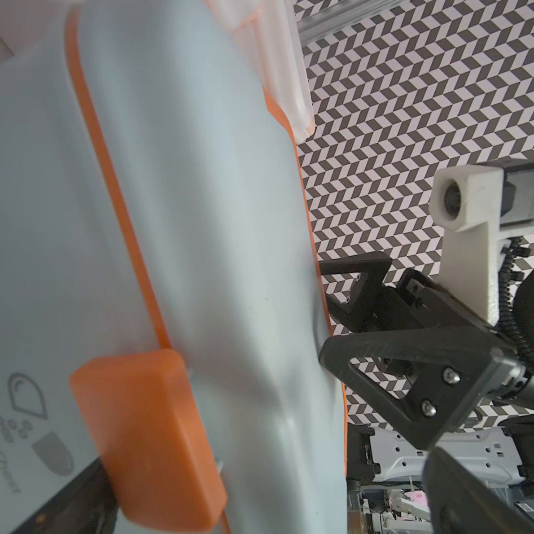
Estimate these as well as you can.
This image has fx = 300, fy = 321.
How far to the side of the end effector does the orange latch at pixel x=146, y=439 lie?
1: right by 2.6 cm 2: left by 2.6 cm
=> 2
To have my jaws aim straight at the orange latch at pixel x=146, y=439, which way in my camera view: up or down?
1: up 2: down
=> 1
